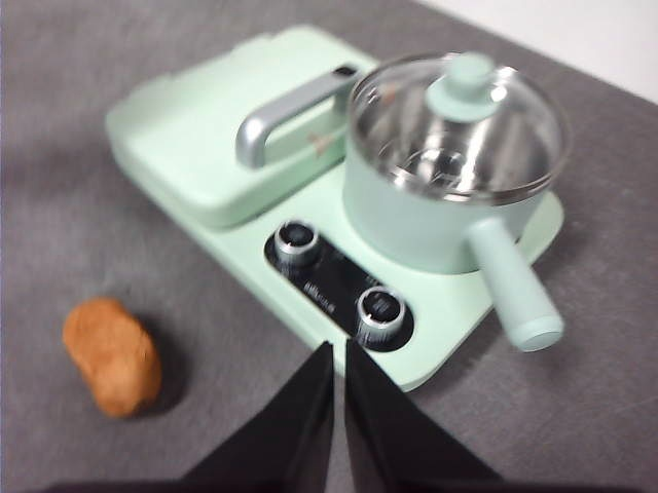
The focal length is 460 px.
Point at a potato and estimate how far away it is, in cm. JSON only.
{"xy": [111, 355], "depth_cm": 31.5}
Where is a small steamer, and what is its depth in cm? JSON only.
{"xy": [441, 196], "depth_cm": 29.6}
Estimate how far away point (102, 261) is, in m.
0.418
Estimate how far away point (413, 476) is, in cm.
6.7
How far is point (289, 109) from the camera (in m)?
0.365
